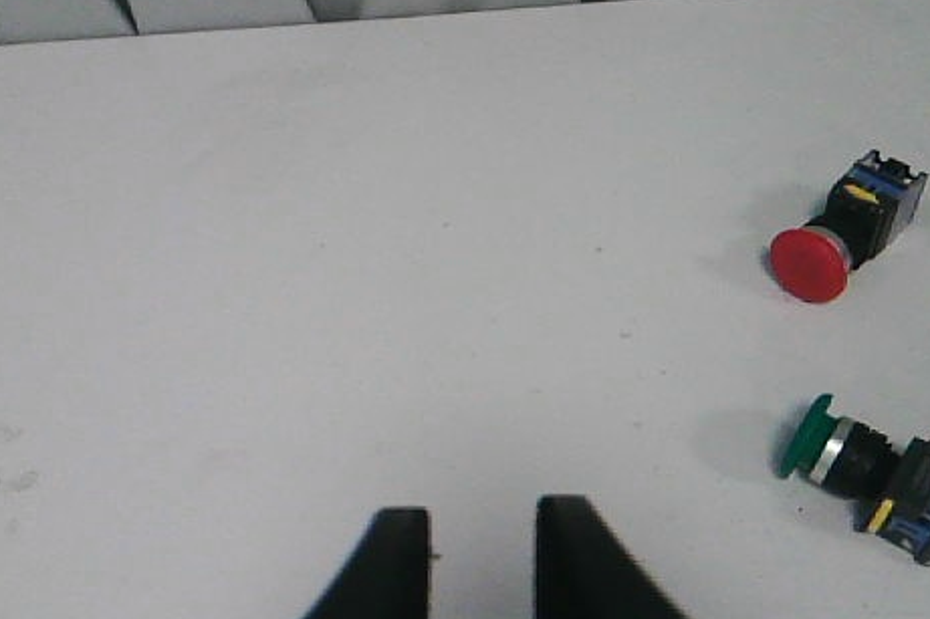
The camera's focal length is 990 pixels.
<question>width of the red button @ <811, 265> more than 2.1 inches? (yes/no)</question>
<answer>no</answer>
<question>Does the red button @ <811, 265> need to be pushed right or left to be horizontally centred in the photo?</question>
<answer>left</answer>
